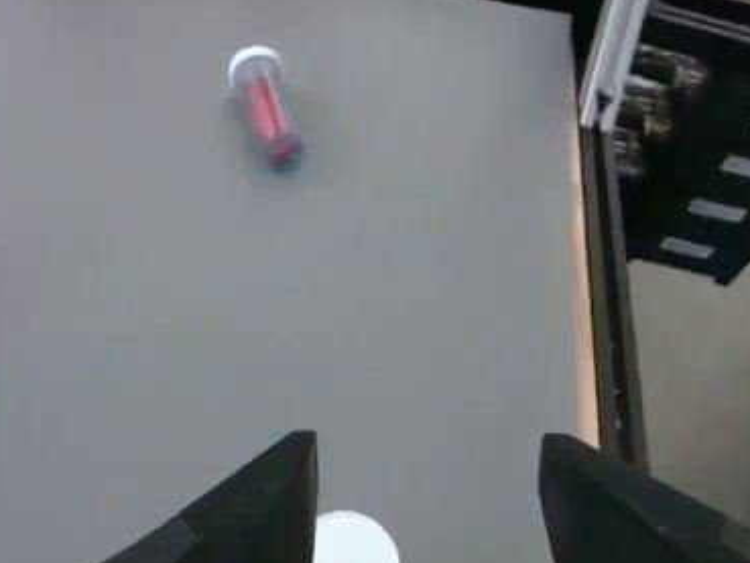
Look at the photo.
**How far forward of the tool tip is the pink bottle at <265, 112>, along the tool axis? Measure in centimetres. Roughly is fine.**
20

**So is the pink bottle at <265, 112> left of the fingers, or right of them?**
left

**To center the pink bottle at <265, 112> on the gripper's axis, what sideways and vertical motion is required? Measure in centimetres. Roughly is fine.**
6 left / 5 up

